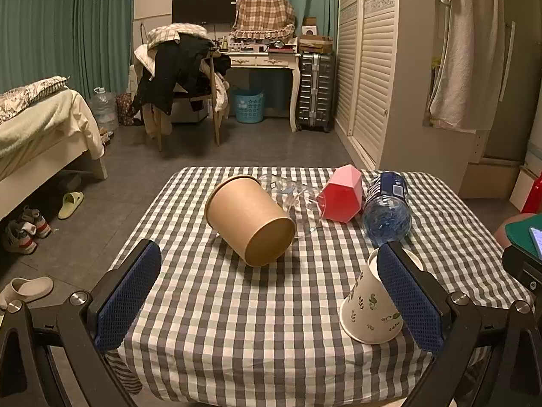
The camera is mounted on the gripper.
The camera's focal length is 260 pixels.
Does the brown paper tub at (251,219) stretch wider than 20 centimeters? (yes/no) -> No
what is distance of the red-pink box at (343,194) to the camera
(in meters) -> 0.372 meters
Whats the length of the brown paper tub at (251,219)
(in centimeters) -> 11.7 centimeters
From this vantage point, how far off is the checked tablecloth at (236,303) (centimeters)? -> 25.5 centimeters
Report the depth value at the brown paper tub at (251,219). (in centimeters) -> 28.2 centimeters
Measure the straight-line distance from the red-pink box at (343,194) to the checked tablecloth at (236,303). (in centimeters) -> 21.4 centimeters
